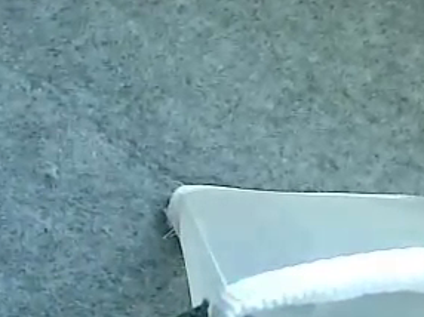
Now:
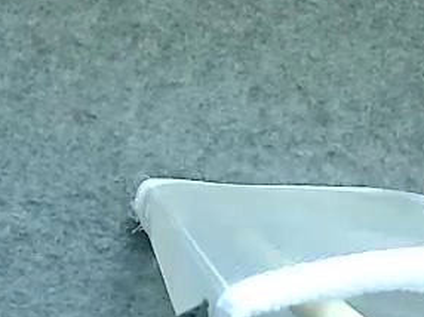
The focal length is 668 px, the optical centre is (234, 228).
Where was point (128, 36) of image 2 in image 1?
[393, 106]
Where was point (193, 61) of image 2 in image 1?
out of view
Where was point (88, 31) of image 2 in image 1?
[358, 88]
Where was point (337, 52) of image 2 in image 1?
out of view
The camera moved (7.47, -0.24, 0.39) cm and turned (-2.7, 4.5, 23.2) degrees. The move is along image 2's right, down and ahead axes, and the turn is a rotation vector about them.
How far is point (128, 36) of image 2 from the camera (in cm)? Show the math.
Same point in image 1: (393, 106)
Lens distortion: small
With the camera's turn undone = (393, 106) rotated by (2.7, -4.5, -23.2) degrees = (275, 33)
Disparity in x = 275 - 128 = 147 px
Pixels from centre = 275 - 234 = 41 px
Depth = (focal length · move right - pixels from centre · move ahead) / disparity = (668 · 7.47 - 41 · 0.39) / 147 = (4989.96 - 15.99) / 147 = 4973.97 / 147 = 33.8 cm
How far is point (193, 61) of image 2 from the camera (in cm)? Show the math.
Same point in image 1: out of view, so can't triangulate
Depth ≈ 33.8 cm
